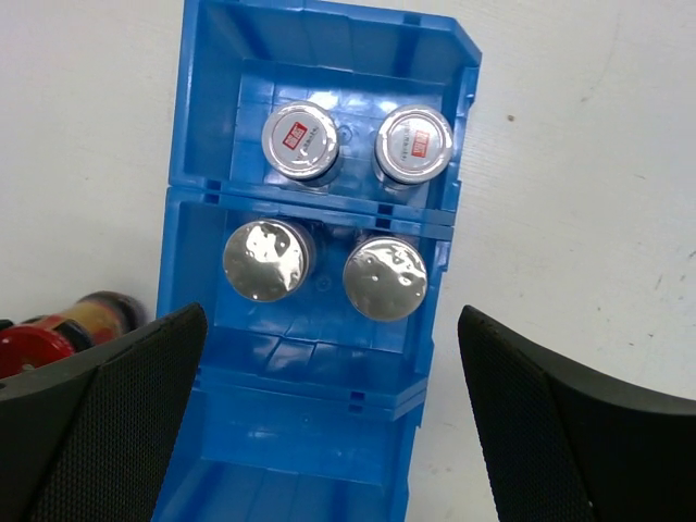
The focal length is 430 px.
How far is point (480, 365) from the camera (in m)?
0.12
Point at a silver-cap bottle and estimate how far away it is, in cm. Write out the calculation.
Location: (385, 274)
Edges: (384, 236), (384, 320)
Apparent size = 320 − 236 = 84 px
True size ≈ 5.8 cm
Depth = focal length × true size / apparent size = 430 × 5.8 / 84 = 29.7 cm
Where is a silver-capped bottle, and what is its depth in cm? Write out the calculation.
Location: (414, 147)
Edges: (414, 106), (414, 184)
Apparent size = 184 − 106 = 78 px
True size ≈ 6.0 cm
Depth = focal length × true size / apparent size = 430 × 6.0 / 78 = 33.1 cm
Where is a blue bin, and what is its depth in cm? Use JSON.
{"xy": [255, 54], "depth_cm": 41.1}
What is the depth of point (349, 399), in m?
0.35
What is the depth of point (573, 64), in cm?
41.6
